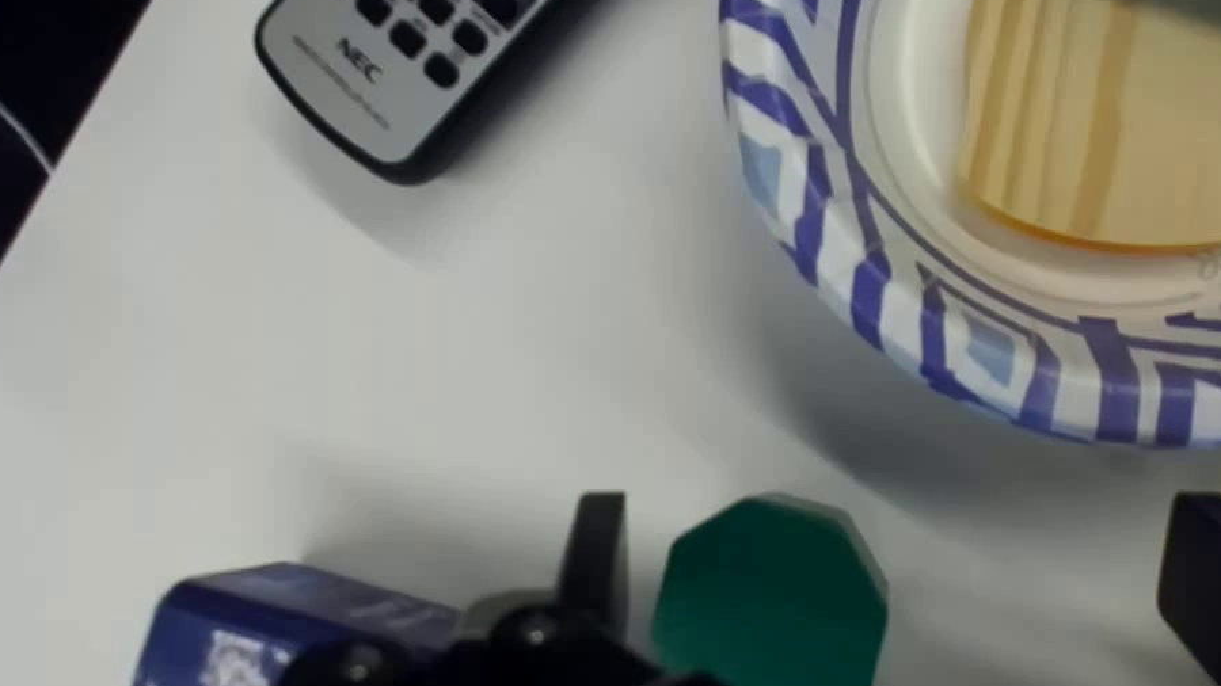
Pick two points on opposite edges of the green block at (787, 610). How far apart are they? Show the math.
True size ≈ 3.9 cm
Edges: (662, 577), (884, 637)
Size in pixels = √((884 - 662)² + (637 - 577)²) = 230 px
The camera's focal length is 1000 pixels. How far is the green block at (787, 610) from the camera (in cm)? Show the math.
Distance = focal length × true size / size in pixels = 1000 × 3.9 / 230 = 17.0 cm
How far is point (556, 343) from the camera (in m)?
0.216
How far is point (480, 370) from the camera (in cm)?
21.8
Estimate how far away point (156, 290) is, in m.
0.232
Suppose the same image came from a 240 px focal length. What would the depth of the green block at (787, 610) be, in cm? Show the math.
Distance = focal length × true size / size in pixels = 240 × 3.9 / 230 = 4.1 cm
